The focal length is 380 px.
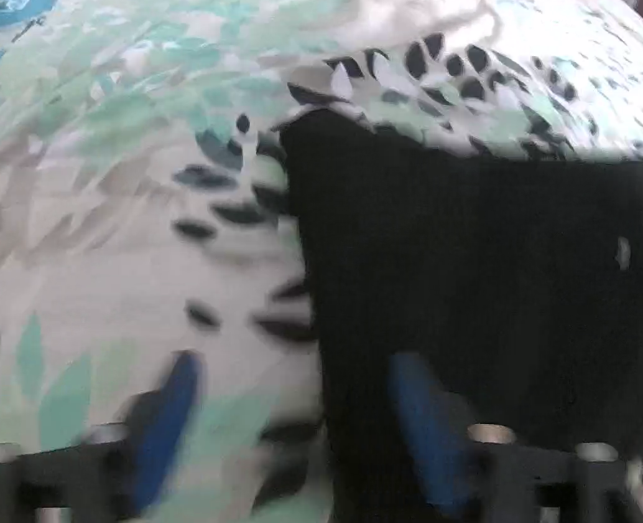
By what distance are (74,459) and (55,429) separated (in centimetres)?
13.6

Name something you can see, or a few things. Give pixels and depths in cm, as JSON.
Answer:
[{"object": "black pants", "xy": [486, 271], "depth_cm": 16.8}, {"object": "bed", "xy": [63, 234], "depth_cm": 22.0}]

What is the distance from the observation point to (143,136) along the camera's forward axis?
0.269 meters

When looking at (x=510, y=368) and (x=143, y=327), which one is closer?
(x=510, y=368)

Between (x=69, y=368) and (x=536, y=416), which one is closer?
(x=536, y=416)

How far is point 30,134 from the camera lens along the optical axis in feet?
0.870

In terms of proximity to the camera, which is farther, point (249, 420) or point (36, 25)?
point (36, 25)

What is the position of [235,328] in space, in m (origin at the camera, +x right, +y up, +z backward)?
(-0.045, -0.035, -0.196)

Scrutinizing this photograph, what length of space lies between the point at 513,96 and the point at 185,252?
333 mm

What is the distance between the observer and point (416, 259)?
17.0cm

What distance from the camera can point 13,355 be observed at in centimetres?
17.2

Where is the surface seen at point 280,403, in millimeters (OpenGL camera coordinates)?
(-19, -69, -176)

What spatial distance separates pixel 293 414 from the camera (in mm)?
173

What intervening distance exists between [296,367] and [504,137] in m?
0.255

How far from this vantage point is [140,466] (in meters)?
0.069

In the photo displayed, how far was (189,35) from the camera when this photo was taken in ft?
1.120

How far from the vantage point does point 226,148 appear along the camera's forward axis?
0.268 metres

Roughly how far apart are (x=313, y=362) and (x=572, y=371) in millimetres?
128
